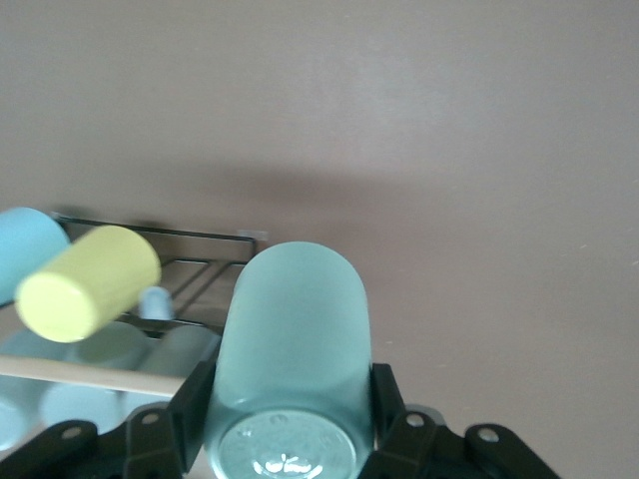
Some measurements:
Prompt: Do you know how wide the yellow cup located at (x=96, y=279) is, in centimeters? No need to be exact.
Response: That'd be about 6 centimeters.

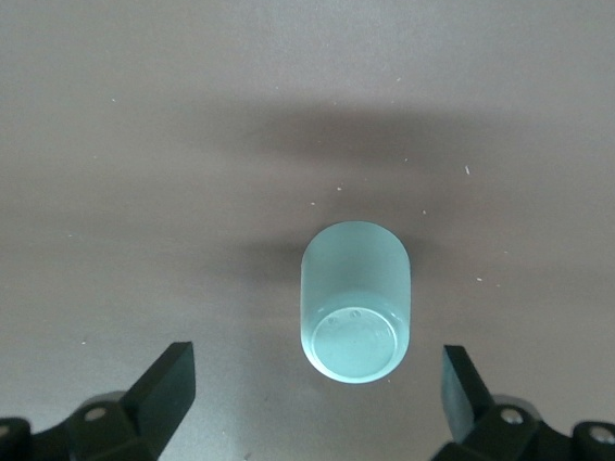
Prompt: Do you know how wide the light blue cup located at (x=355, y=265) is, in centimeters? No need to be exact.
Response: That'd be about 6 centimeters.

